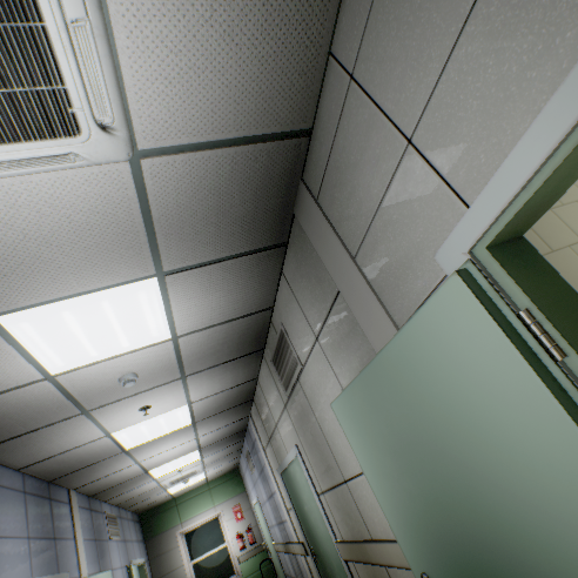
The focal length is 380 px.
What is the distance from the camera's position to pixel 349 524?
3.56 metres

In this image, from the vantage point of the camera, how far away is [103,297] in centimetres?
261

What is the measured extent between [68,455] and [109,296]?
10.8ft

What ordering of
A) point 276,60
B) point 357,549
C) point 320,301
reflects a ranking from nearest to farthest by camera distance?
1. point 276,60
2. point 320,301
3. point 357,549

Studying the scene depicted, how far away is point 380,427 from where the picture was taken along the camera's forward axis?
1.99m

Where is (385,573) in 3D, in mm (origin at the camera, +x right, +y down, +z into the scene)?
(792, 2299, 3058)

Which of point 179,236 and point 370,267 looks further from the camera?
point 179,236

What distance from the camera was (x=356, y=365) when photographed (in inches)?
98.9

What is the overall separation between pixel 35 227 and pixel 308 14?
166 cm

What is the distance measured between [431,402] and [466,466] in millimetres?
269

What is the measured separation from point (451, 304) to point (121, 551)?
31.2ft

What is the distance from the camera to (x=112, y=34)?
4.64 ft

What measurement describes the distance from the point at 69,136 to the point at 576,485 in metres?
2.21

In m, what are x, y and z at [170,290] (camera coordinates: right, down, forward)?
(-0.88, 0.01, 2.86)

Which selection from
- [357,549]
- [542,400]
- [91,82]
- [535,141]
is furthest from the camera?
[357,549]

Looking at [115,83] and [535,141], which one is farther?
[115,83]

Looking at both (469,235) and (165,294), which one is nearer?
(469,235)

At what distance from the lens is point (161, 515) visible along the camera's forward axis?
1113 cm

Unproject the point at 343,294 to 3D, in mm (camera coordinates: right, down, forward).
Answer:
(347, 30, 2336)

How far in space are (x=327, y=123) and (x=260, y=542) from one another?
12.3 metres

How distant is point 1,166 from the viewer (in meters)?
1.58

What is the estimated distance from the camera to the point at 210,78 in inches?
66.0

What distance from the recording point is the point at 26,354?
2.79m
